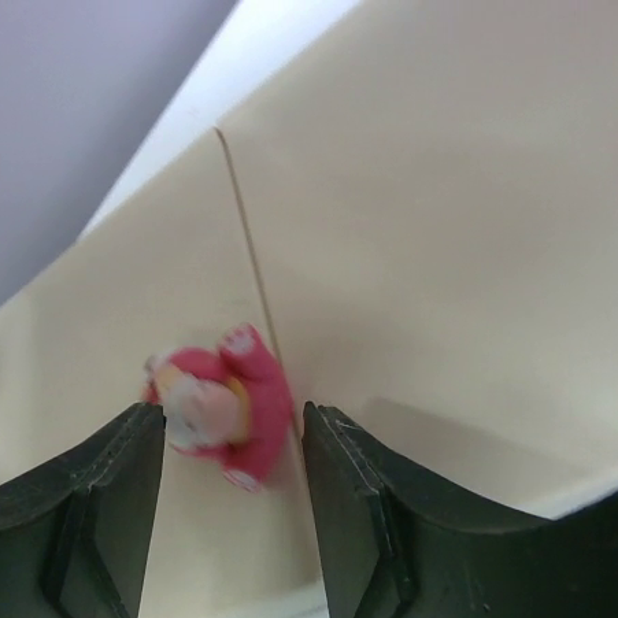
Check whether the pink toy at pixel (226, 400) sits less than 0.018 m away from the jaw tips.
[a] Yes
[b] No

a

